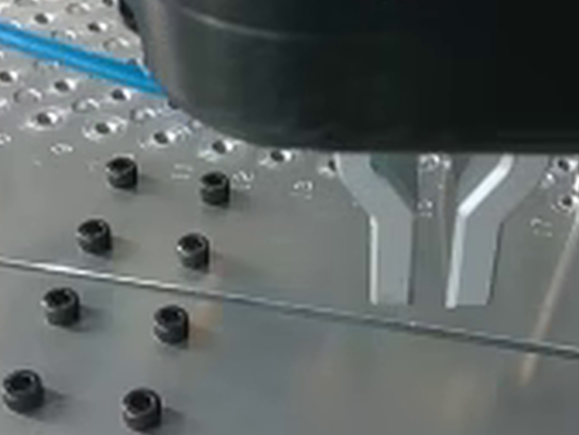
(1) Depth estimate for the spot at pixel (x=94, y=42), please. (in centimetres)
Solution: 39.3
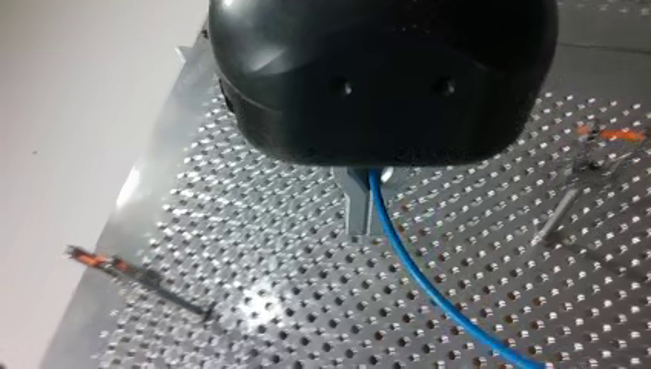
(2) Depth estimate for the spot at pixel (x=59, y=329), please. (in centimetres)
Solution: 43.9
